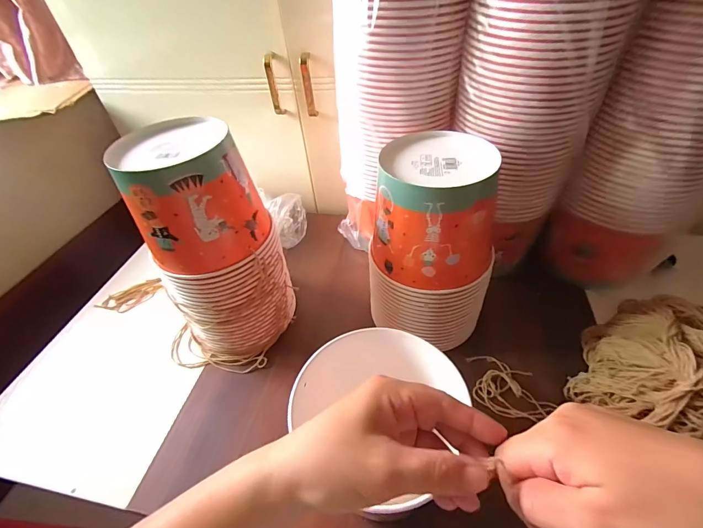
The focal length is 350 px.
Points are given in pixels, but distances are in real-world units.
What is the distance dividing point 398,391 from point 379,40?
1.235 ft

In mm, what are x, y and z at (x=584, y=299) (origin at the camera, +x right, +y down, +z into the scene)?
(373, 56, 555)

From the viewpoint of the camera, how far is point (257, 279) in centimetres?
45.4

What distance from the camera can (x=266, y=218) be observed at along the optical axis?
473mm

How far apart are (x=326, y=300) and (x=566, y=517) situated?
45.6 centimetres

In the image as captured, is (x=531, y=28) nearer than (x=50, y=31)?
Yes

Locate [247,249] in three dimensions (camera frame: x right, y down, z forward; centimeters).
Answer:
(-13.0, -1.8, 43.2)

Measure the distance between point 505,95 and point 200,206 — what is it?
0.359 meters

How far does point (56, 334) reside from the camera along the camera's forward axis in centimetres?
57.6

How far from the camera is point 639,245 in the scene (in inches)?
18.83

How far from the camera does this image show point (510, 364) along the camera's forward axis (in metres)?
0.480

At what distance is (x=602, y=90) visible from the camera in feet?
1.252

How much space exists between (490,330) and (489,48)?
0.368 meters

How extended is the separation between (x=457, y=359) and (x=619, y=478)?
1.112 feet

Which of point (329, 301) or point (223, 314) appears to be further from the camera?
point (329, 301)

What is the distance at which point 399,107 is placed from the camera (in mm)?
445

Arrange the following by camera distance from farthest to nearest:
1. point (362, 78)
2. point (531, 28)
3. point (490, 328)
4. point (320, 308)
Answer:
point (320, 308)
point (490, 328)
point (362, 78)
point (531, 28)

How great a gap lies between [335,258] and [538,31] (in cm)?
45.3

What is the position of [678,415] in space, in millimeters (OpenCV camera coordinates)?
(339, 157, 359)

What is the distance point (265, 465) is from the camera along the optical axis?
0.204 m

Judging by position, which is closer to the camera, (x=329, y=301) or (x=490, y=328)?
(x=490, y=328)

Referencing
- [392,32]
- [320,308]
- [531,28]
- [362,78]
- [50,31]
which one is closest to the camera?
[531,28]

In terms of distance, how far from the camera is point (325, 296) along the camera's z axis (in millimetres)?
595
